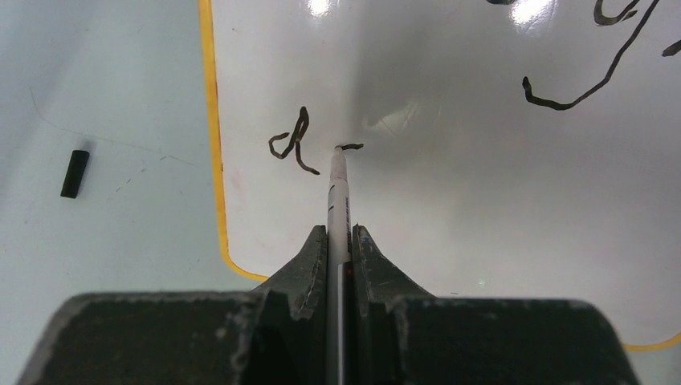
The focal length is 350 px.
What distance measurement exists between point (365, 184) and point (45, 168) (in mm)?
291

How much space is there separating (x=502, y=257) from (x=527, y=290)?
4.1 cm

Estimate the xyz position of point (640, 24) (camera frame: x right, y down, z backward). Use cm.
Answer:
(12.1, -6.9, -13.9)

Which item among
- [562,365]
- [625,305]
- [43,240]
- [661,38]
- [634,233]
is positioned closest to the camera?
[562,365]

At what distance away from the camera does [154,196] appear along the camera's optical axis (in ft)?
0.982

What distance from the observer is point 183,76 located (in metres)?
0.315

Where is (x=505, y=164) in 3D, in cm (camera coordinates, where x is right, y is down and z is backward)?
(8.7, -1.6, -18.5)

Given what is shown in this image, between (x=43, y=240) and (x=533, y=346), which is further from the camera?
(x=43, y=240)

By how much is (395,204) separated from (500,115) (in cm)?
7.7

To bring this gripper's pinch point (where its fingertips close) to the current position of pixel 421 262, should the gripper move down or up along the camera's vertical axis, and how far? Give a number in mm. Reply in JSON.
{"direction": "down", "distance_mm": 31}

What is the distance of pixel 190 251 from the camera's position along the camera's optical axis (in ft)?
0.965

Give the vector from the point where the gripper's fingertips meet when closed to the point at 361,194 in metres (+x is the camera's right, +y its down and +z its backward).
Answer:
(0.011, -0.017, -0.059)

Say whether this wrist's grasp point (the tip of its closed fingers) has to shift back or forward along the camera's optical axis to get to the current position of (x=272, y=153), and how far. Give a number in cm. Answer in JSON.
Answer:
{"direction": "forward", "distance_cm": 4.8}

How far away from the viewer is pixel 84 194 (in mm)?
297

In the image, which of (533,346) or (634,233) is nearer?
(533,346)

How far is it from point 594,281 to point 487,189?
114 mm

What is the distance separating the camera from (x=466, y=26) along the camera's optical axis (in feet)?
0.482

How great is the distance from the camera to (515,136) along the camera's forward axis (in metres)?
0.175

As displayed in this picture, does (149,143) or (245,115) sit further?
(149,143)

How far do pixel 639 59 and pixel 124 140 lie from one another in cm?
36.0

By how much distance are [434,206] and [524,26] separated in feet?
0.340

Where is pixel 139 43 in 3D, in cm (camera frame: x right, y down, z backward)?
(-19.0, -14.0, -31.8)

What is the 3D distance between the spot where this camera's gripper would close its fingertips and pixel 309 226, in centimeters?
8.4

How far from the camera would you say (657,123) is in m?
0.162

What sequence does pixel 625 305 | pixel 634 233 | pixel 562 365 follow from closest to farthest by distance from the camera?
pixel 562 365 → pixel 634 233 → pixel 625 305

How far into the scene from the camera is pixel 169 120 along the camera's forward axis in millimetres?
309

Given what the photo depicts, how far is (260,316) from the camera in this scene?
1.60 inches
